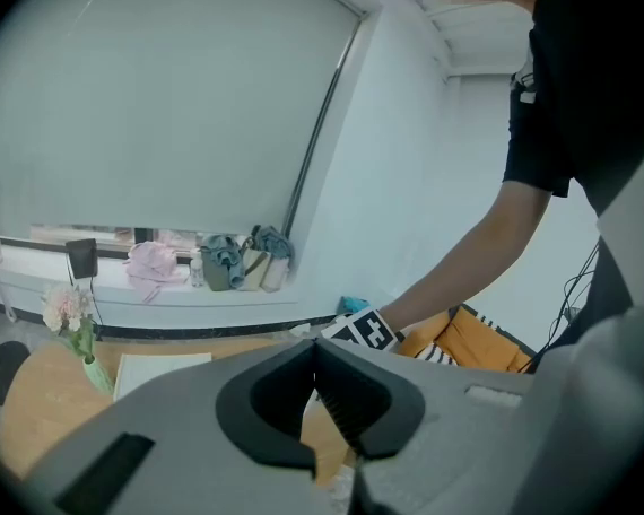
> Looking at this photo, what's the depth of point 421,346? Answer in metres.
Point 421,346 sits about 0.837 metres away.
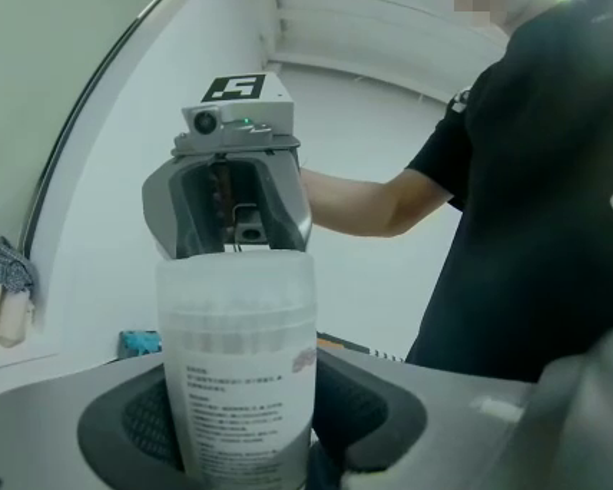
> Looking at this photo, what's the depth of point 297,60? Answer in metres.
Point 297,60 sits about 1.663 metres away.
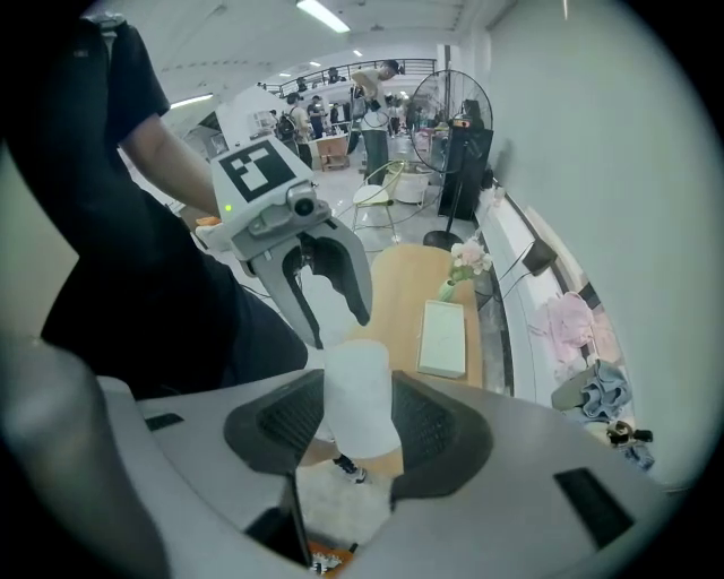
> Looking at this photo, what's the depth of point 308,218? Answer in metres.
Point 308,218 sits about 0.155 metres away.
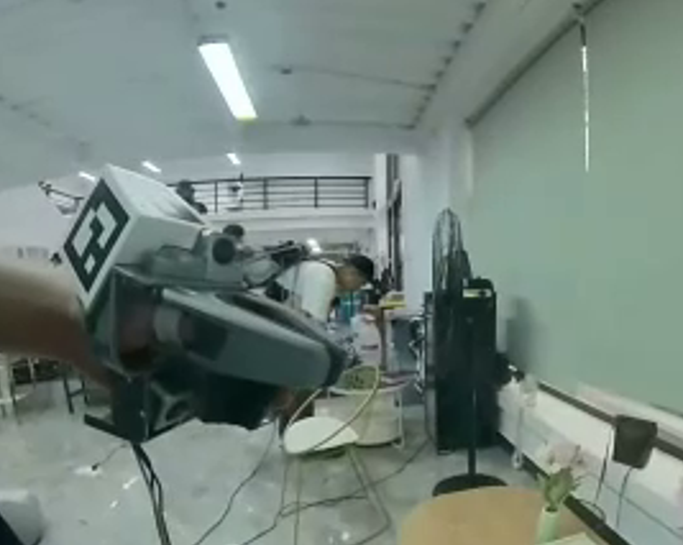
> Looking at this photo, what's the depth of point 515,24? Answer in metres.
Point 515,24 sits about 2.110 metres away.
